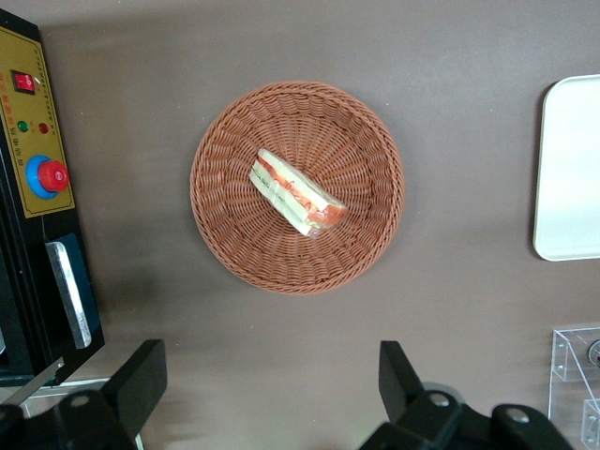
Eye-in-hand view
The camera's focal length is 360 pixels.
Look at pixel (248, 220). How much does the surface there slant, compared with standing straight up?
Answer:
89°
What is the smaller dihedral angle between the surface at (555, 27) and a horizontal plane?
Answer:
0°
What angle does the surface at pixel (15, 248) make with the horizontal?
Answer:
56°
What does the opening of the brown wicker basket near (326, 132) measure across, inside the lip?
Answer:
0.274 meters
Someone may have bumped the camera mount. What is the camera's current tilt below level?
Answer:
77°
